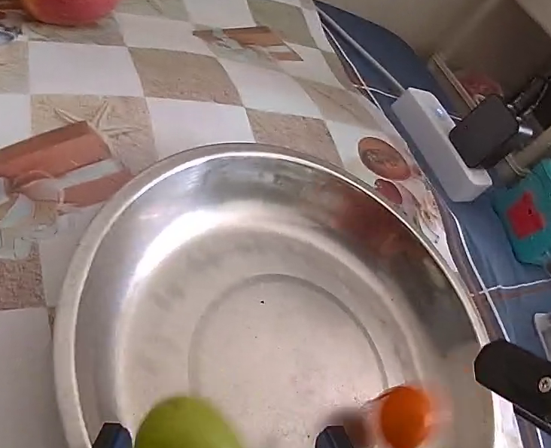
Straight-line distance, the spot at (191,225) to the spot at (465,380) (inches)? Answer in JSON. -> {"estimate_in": 6.9}
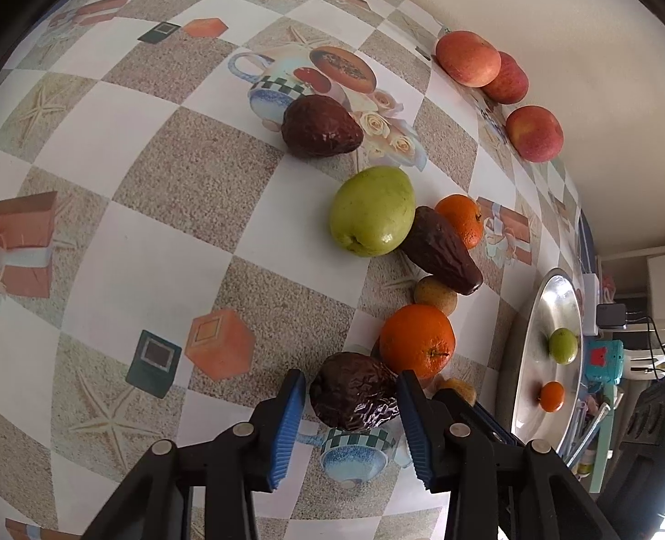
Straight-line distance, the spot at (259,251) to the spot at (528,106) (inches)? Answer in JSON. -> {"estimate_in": 13.9}
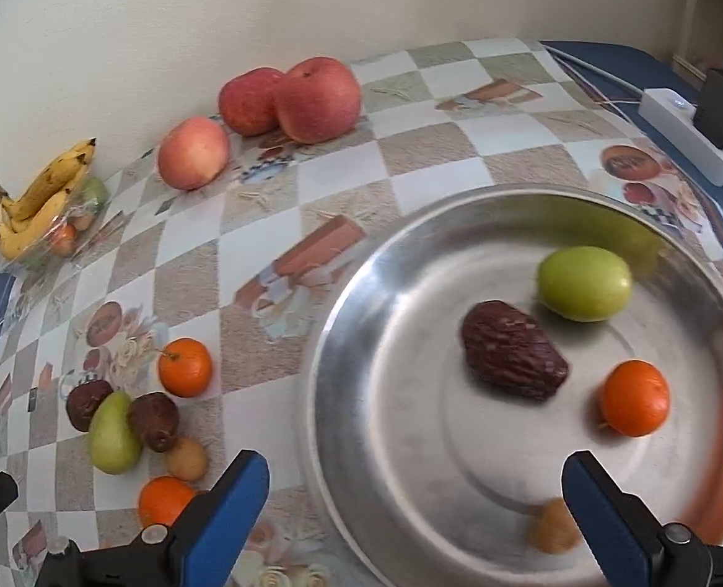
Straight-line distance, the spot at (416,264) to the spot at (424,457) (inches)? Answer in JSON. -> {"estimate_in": 3.9}
